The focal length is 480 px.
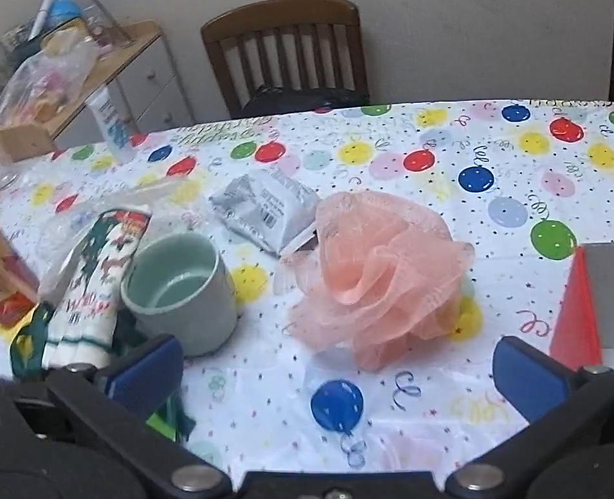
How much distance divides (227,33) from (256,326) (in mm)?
1023

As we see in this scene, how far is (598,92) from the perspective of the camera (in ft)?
3.815

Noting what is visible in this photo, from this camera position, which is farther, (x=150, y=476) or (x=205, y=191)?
(x=205, y=191)

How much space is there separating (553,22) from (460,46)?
0.275 m

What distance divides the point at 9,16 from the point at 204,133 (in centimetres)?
87.2

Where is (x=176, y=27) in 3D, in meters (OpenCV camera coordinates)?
(-0.377, -0.618, 1.217)

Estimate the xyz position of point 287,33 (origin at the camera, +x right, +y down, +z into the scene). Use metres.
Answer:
(-0.060, -0.575, 1.191)

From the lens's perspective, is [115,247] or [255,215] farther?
[255,215]

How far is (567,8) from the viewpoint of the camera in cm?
101.7

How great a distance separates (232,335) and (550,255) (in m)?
0.282

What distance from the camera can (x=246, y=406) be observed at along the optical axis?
13.53 inches

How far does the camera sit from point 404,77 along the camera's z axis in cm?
124.4

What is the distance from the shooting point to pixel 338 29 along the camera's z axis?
1.131m

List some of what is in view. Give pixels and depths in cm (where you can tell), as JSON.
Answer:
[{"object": "mug", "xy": [179, 294]}, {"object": "worktop", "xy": [575, 175], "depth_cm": 44.2}, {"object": "pink pouf", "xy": [382, 275], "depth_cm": 31.1}, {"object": "chair", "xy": [285, 47], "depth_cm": 122.7}]

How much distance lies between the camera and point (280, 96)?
4.116ft

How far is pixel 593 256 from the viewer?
0.246 meters

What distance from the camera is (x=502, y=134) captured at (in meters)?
0.521

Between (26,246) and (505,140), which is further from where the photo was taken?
(26,246)
